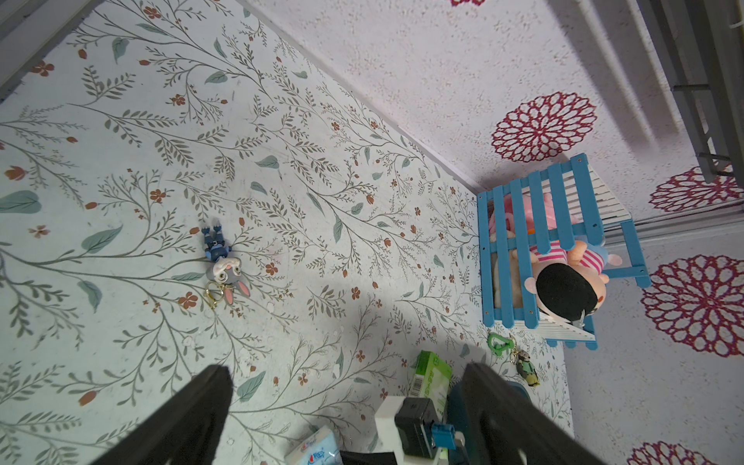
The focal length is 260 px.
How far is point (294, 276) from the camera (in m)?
0.34
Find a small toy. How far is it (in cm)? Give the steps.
Pixel: (223, 275)
Endpoints: (207, 227), (230, 304)
Span in the image = √((230 − 207)² + (304 − 227)²) = 80 px
True span ≈ 8.6 cm
Depth = focal length × true span ÷ span in the image = 260 × 8.6 ÷ 80 = 27.9 cm
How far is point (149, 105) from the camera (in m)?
0.29
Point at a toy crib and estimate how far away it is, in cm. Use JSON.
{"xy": [585, 200], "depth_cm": 46.7}
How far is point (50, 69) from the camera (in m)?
0.25
